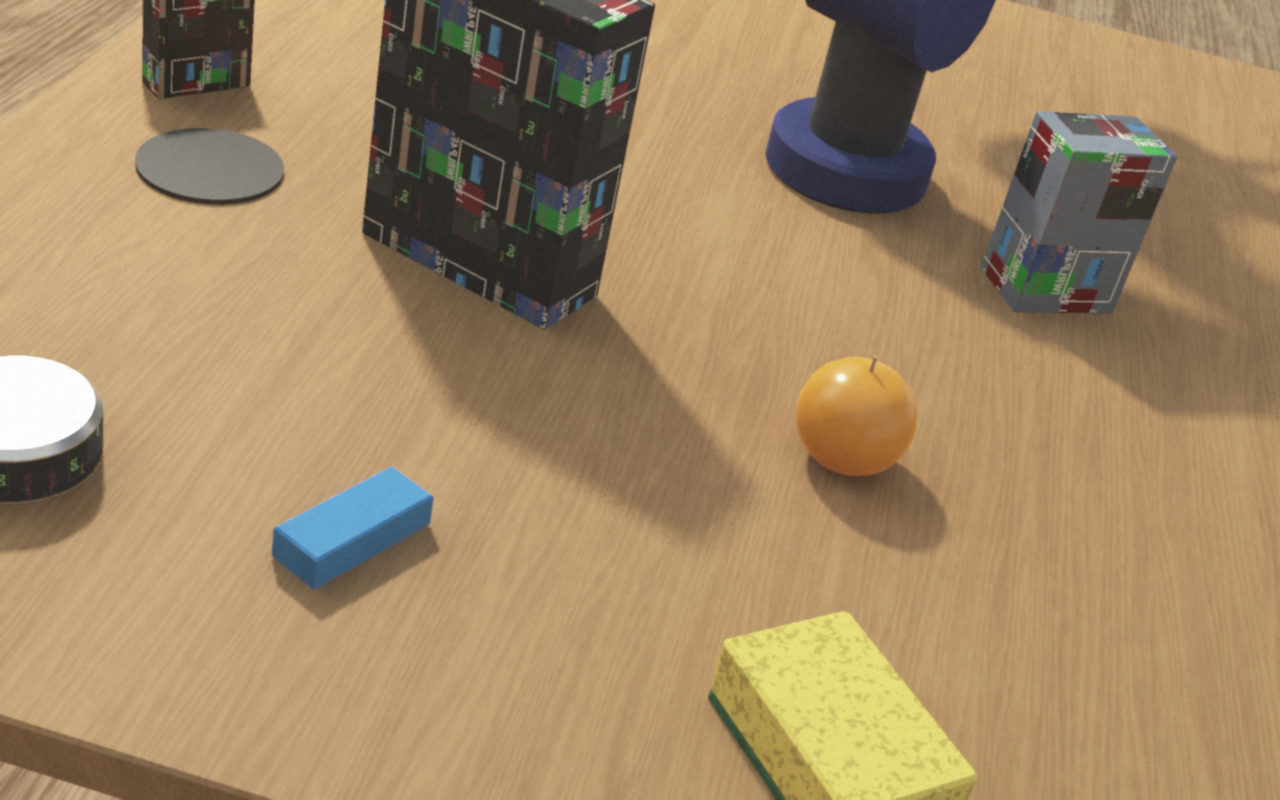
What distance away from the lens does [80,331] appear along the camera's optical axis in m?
0.94

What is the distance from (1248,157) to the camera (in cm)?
145.4

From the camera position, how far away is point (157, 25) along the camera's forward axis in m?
1.15

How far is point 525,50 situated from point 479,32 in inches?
1.30

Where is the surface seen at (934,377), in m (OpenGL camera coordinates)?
(0.190, 0.015, -1.070)

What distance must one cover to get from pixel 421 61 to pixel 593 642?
38.4cm

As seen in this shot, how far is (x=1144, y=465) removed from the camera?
1032 mm

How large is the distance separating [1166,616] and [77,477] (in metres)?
0.58

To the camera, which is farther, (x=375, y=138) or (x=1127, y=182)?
(x=1127, y=182)

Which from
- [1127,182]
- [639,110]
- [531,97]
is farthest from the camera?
[639,110]

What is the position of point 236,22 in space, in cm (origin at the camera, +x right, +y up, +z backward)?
(-28.8, 26.9, -118.1)

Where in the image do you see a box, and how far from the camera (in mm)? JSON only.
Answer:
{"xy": [1076, 212], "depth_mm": 1115}

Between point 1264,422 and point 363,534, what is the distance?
0.62 metres

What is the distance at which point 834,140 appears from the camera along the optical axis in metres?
1.23

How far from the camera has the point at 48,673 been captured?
73.7 centimetres

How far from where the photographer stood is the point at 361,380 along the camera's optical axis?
95.4 cm

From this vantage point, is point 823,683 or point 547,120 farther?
point 547,120

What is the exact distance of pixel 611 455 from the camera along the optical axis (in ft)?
3.09
